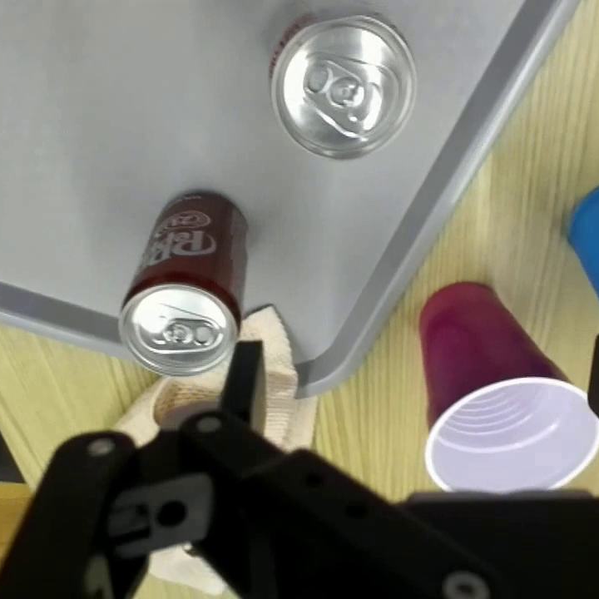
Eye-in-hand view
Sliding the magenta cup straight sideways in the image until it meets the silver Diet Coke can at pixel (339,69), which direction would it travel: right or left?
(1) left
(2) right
1
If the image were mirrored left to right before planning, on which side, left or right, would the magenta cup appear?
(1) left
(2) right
1
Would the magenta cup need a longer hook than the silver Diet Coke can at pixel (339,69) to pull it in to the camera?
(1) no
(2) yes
2
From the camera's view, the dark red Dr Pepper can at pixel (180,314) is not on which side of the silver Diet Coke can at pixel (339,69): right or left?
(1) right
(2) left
1
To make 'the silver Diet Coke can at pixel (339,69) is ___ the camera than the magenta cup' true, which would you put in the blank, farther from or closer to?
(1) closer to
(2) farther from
1
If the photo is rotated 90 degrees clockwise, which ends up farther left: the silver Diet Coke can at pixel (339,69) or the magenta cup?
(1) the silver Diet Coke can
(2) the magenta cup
2
